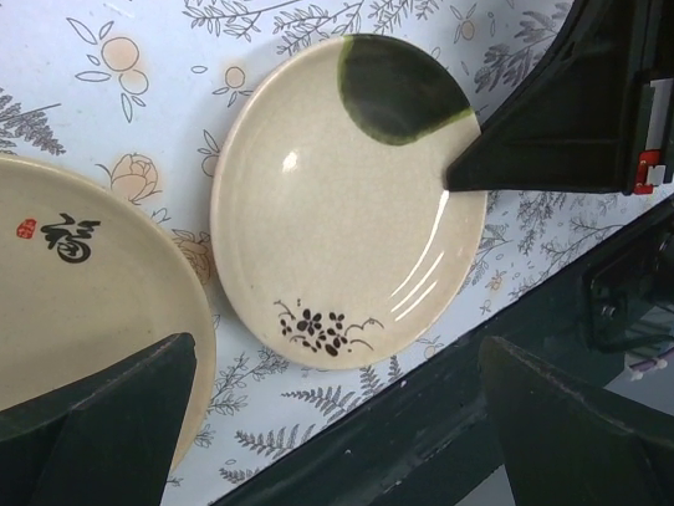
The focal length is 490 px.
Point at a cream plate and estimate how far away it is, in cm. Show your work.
Location: (343, 246)
Edges: (331, 40), (363, 364)
Apparent size = √((363 − 331)² + (364 − 40)²) = 326 px
Physical size ≈ 15.0 cm
Distance = focal length × physical size ÷ apparent size = 490 × 15.0 ÷ 326 = 22.5 cm
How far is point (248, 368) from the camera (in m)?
0.23
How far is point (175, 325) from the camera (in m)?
0.20
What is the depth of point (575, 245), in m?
0.35
